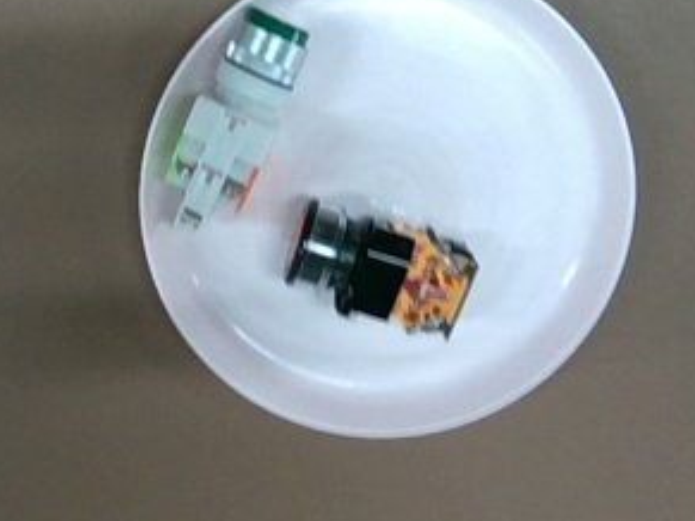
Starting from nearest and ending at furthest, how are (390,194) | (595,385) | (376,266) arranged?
(376,266), (390,194), (595,385)

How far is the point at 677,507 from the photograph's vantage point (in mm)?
404

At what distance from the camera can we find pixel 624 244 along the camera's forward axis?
354 mm

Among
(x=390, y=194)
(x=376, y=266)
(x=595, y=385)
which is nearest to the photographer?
(x=376, y=266)

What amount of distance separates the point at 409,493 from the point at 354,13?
202mm

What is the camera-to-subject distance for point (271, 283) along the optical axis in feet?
1.221

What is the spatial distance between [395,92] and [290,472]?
0.167m

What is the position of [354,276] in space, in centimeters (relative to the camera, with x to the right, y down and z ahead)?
(0.2, 0.6, 34.3)

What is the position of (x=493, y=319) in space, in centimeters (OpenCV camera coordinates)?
(5.8, 2.4, 37.6)

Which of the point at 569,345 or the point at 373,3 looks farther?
the point at 569,345

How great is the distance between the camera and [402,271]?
34.1 cm

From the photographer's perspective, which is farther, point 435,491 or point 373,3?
point 435,491

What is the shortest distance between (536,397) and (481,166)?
4.02 inches

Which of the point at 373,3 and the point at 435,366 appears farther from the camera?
the point at 435,366

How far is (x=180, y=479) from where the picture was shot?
397 mm

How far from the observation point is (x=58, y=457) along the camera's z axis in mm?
393

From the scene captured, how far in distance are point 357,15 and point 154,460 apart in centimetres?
20.3

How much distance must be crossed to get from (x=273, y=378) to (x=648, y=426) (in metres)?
0.160

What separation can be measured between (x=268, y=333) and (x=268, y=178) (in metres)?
0.064

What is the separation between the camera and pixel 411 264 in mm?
343

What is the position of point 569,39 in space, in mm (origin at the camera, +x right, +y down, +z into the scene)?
(78, -78, 336)

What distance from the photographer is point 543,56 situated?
1.130 feet

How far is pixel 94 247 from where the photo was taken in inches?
14.51
